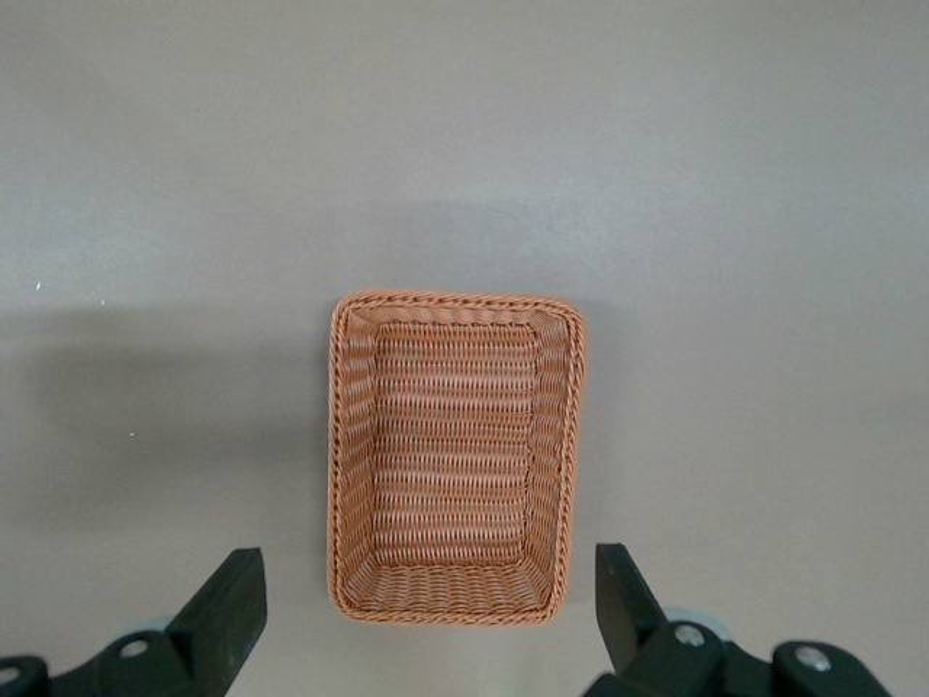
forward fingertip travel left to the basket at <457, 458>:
42.8 cm
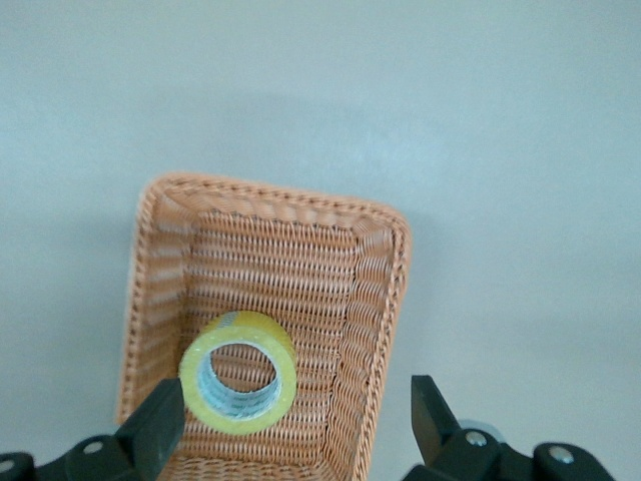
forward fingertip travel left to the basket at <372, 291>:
20.7 cm
